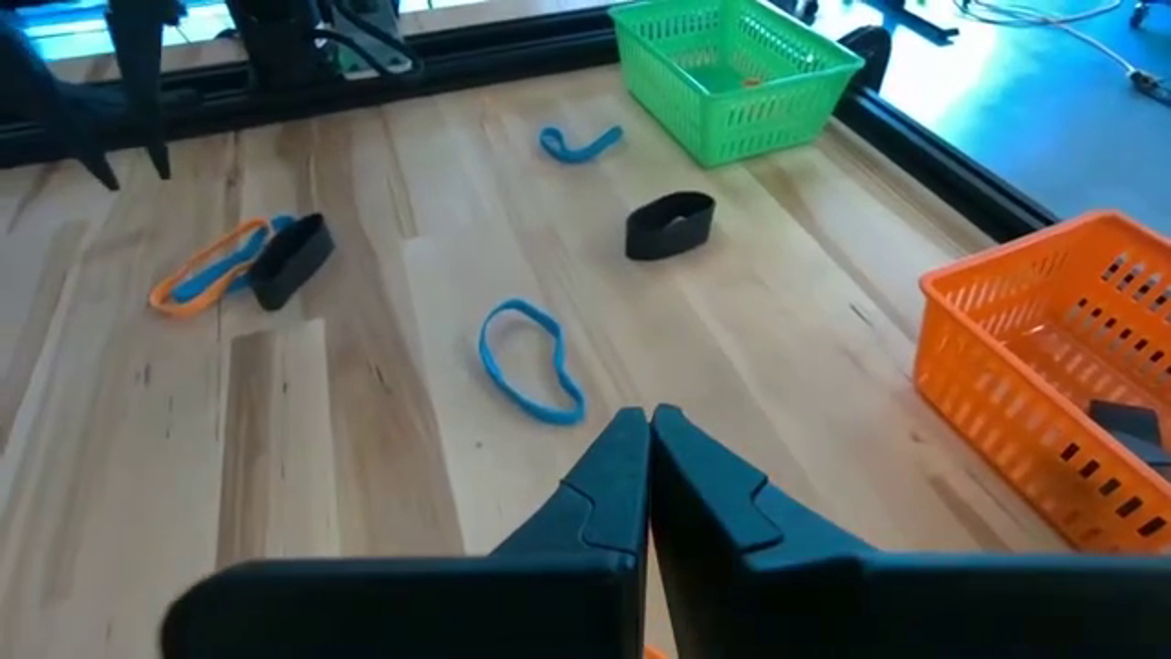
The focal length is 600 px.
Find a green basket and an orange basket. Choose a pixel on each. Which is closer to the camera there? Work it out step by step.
Green basket: at (718, 44), depth ≈ 47.3 cm
Orange basket: at (1047, 317), depth ≈ 28.3 cm
Depths: 28.3 < 47.3
Answer: orange basket
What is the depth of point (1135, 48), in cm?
241.8
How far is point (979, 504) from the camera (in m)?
0.228
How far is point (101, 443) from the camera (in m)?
0.250
